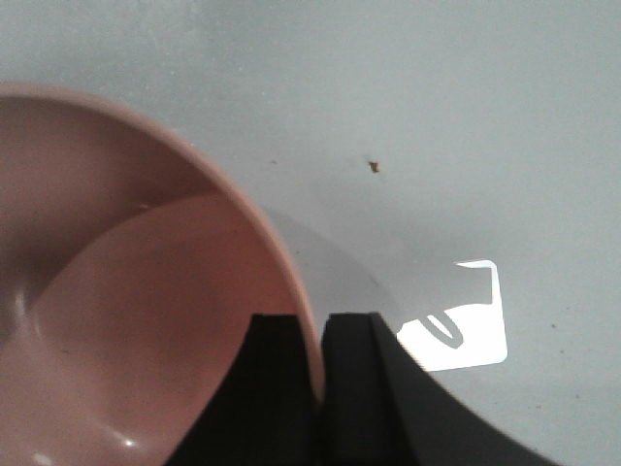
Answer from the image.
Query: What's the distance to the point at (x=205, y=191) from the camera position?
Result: About 14.7 centimeters
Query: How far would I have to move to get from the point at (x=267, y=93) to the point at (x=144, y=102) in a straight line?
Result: About 4.0 centimeters
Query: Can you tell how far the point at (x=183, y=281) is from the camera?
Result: About 15.0 centimeters
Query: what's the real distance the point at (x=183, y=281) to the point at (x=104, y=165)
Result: About 4.2 centimeters
